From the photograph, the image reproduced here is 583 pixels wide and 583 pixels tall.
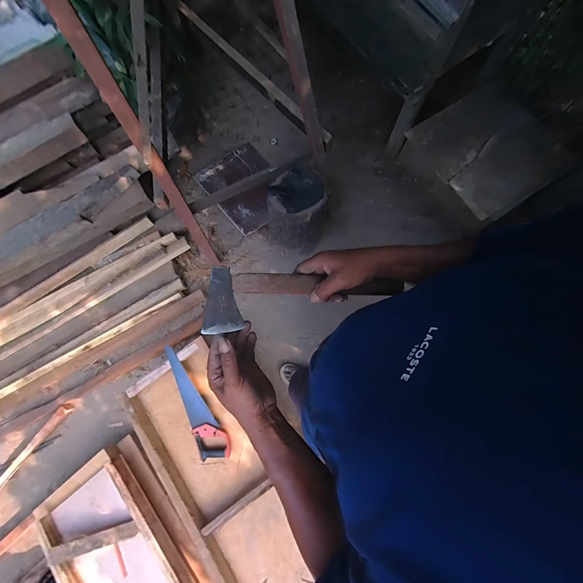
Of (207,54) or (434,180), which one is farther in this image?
(207,54)

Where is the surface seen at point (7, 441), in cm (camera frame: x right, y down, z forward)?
(-142.9, 75.4, 136.2)

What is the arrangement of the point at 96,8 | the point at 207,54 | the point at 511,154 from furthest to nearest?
the point at 207,54 > the point at 511,154 > the point at 96,8

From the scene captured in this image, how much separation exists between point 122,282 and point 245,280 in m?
1.276

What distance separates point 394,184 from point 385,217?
193 millimetres

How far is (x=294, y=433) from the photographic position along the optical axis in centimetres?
40.3

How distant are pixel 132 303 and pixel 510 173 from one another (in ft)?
6.462

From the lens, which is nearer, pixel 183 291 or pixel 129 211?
pixel 129 211

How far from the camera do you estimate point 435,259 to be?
1.388 feet

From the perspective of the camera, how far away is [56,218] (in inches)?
44.67

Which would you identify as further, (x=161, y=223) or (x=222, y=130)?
(x=222, y=130)

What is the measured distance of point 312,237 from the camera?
1312 mm

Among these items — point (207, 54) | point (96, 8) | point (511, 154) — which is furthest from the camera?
point (207, 54)

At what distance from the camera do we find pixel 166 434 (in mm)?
1079

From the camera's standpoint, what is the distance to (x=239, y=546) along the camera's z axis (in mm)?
972

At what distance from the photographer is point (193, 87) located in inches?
62.97

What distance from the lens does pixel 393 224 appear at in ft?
4.824

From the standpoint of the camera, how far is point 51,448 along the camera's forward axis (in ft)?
4.431

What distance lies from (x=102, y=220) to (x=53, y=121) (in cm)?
40.2

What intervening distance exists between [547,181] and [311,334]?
1.271 m

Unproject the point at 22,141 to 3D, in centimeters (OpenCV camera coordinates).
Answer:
(-105.3, -58.6, 105.9)

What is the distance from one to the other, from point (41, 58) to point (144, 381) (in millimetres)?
1469

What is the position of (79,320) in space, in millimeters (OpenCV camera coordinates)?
(-1106, 154, 1414)
